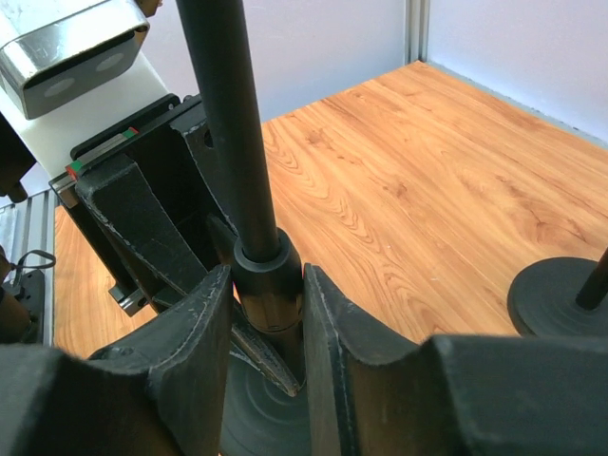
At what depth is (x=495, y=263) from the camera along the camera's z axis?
440 mm

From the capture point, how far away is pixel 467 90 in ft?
2.243

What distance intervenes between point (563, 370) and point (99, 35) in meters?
0.124

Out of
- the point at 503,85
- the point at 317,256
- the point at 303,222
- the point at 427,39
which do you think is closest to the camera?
the point at 317,256

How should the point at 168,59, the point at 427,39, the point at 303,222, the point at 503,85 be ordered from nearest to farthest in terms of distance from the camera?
1. the point at 303,222
2. the point at 168,59
3. the point at 503,85
4. the point at 427,39

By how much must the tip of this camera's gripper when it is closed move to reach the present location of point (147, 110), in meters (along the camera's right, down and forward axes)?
(-0.043, -0.064, 0.009)

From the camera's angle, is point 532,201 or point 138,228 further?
point 532,201

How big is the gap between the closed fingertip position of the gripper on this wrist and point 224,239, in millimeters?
33

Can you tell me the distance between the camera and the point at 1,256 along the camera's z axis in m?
0.392

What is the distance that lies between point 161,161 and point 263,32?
1.937ft

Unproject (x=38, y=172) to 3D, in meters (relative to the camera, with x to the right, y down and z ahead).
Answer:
(-0.452, -0.095, 0.651)

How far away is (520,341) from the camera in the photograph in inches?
1.45

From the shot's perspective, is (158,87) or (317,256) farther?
(317,256)

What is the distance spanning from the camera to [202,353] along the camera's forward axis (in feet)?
0.253

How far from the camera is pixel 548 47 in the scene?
582 millimetres

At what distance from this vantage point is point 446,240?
47.2cm

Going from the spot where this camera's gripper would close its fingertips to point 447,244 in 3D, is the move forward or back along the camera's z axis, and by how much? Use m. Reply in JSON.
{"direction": "forward", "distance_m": 0.320}

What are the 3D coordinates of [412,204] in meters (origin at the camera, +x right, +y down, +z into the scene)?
(0.134, -0.029, 0.520)

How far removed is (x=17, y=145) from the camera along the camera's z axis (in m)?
0.220

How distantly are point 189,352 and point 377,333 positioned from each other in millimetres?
38

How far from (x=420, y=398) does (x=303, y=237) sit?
0.469 metres

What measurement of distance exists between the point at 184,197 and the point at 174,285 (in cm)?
4.1

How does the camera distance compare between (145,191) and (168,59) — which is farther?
(168,59)

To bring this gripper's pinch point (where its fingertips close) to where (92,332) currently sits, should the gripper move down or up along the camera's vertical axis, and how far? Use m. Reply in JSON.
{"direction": "down", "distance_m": 0.104}

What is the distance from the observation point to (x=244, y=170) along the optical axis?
0.327ft

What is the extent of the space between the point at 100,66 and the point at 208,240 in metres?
0.092

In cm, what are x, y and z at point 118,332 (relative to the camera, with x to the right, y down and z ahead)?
(-21.1, 11.9, 44.5)
